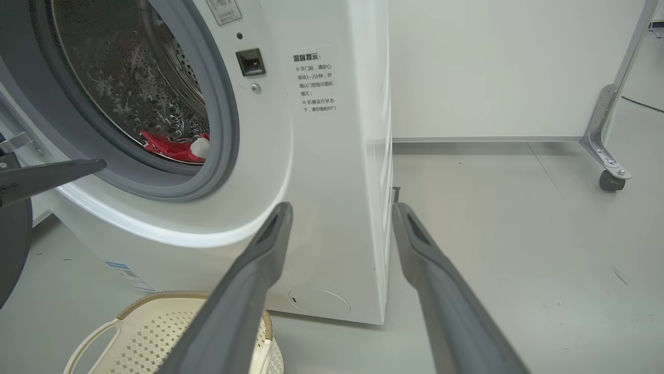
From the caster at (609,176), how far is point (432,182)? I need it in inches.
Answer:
16.8 inches
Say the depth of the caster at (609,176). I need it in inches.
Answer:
23.6 inches
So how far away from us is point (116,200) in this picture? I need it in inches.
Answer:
15.2 inches
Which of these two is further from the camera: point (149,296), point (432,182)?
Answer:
point (432,182)
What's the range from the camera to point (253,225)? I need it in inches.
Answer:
13.4 inches
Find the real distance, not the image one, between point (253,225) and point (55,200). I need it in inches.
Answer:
13.9 inches
